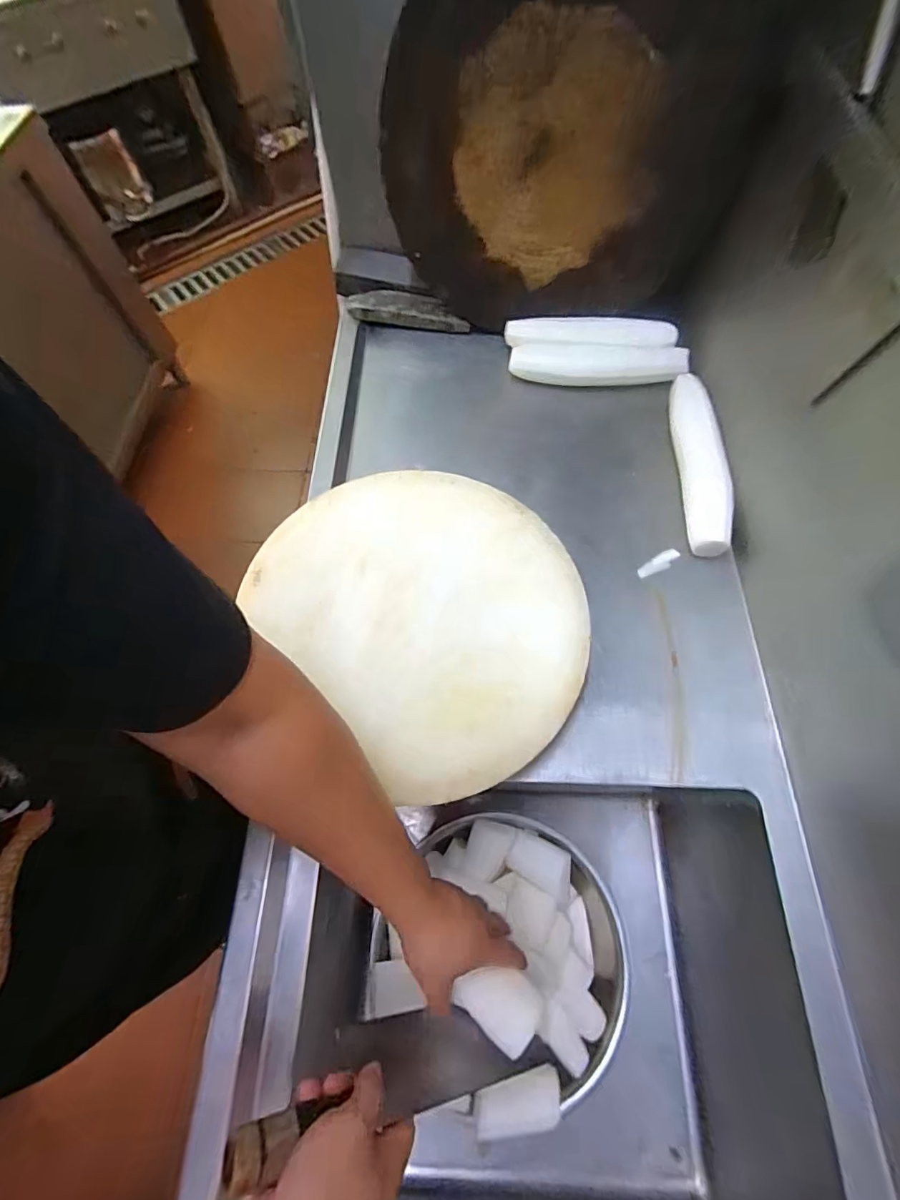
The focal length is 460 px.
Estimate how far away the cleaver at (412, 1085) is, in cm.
40.0
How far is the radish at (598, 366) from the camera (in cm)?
71.1
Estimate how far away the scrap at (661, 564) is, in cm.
59.5
